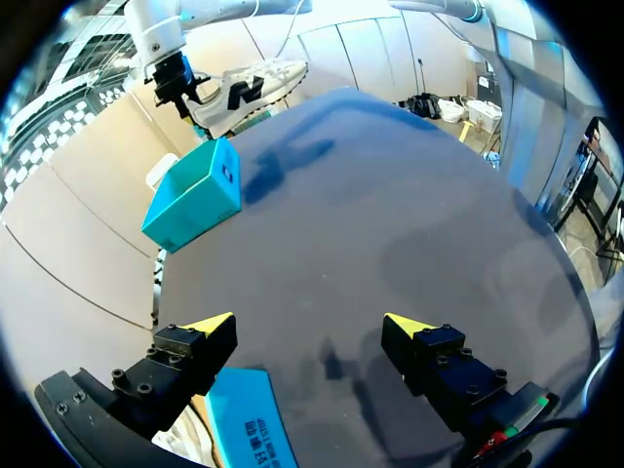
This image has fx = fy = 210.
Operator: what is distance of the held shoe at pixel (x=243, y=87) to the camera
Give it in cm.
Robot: About 33.2 cm
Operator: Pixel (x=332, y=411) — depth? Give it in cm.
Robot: About 21.9 cm
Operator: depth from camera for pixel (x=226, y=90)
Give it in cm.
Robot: About 32.3 cm
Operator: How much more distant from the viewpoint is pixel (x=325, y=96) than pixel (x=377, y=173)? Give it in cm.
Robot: About 45.2 cm
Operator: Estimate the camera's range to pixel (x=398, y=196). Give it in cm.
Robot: About 39.1 cm
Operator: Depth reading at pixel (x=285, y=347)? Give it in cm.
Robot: About 30.1 cm
